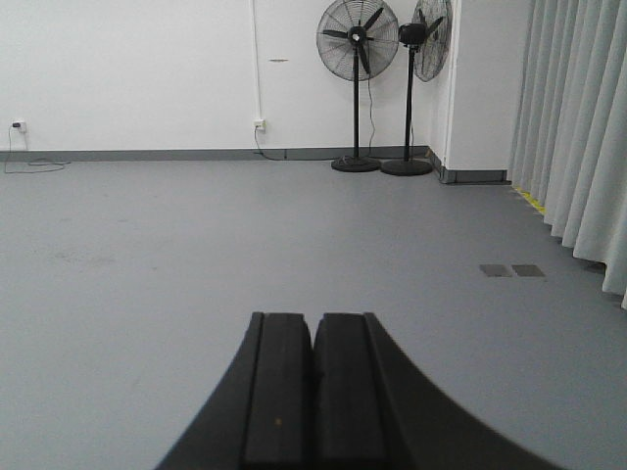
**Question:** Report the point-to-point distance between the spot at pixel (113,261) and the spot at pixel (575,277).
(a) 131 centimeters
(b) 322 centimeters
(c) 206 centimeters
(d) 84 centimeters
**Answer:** c

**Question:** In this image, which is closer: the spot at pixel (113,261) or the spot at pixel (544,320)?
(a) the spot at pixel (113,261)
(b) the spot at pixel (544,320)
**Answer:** b

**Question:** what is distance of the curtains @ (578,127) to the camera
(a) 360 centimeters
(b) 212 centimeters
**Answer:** b

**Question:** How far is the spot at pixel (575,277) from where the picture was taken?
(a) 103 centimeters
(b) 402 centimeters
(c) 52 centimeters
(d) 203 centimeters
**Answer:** d

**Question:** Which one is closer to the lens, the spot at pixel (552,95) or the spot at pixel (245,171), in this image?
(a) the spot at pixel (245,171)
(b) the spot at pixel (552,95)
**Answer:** b

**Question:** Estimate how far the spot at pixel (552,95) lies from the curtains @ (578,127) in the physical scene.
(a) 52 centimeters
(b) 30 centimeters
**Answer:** a

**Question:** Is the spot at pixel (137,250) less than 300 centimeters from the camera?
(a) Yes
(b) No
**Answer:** a

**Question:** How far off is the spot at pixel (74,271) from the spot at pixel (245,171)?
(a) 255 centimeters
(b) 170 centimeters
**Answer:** b

